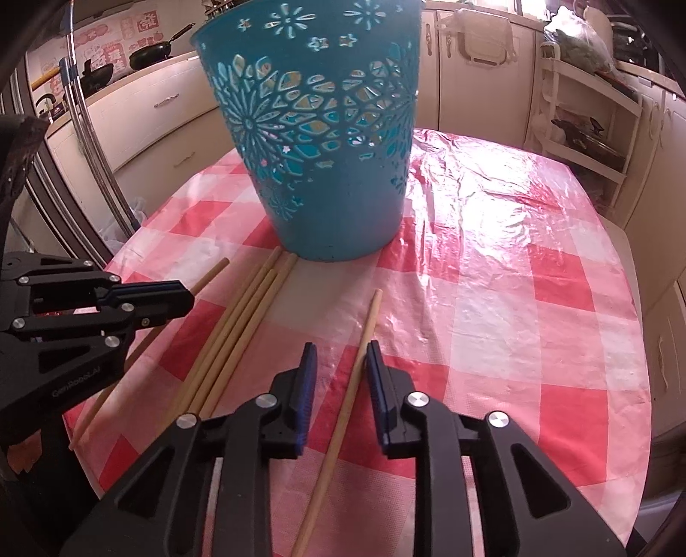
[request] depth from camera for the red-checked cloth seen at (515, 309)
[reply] 13.3 cm
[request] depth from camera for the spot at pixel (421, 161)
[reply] 25.4 cm
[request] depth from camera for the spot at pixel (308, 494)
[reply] 8.7 cm
